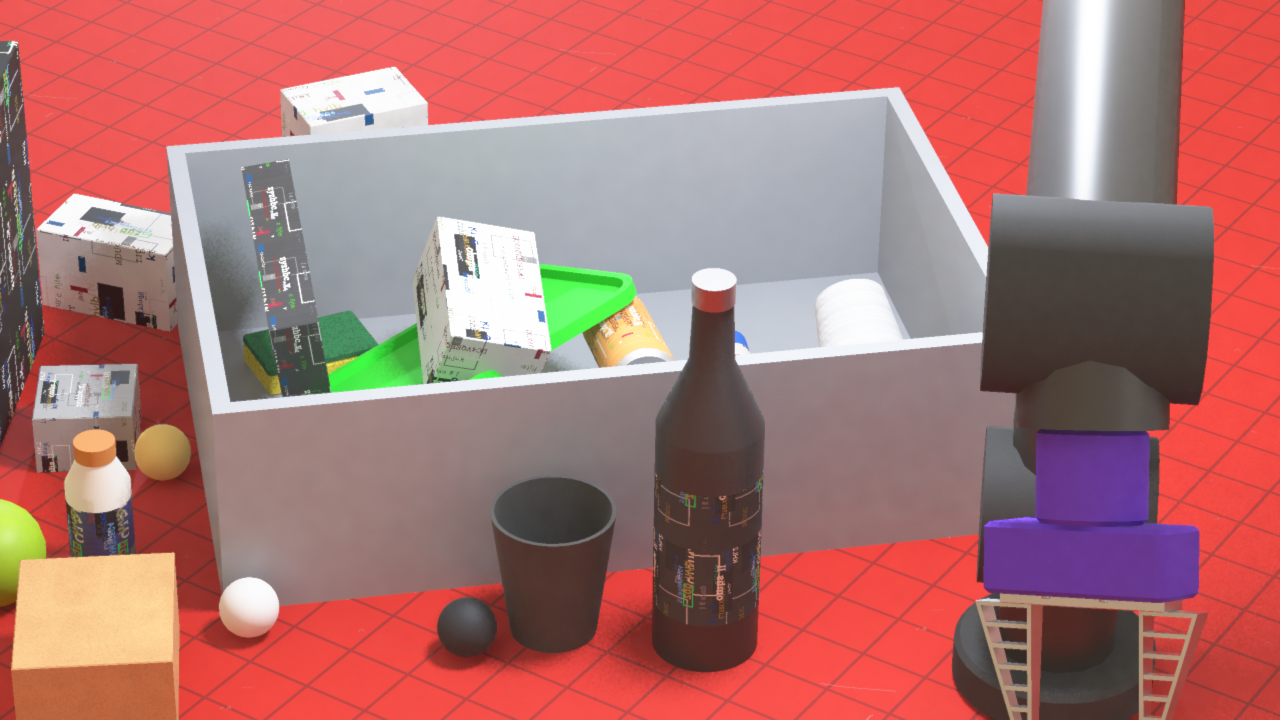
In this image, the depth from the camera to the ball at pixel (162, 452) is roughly 2.70 metres.
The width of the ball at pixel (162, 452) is 0.04 metres.
